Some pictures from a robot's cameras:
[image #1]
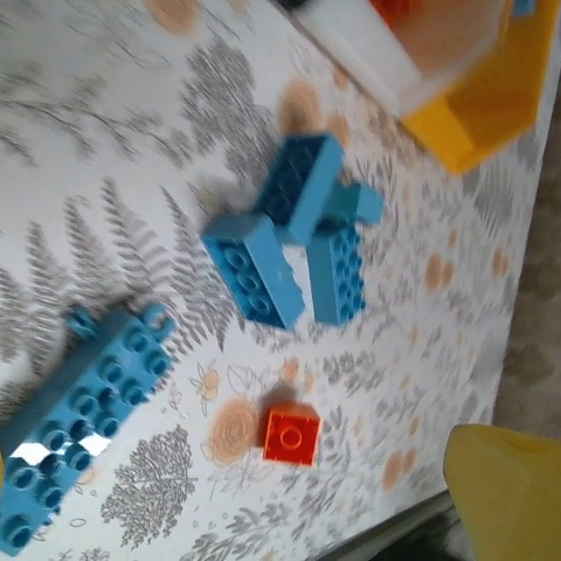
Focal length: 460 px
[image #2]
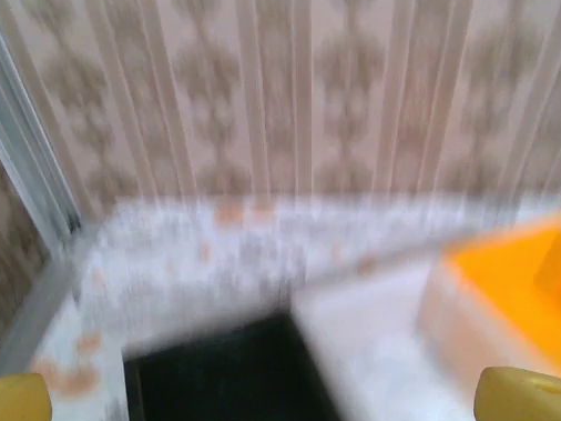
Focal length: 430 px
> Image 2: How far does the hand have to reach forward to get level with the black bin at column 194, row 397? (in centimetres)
17.5cm
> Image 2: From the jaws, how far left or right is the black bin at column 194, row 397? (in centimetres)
4.8cm left
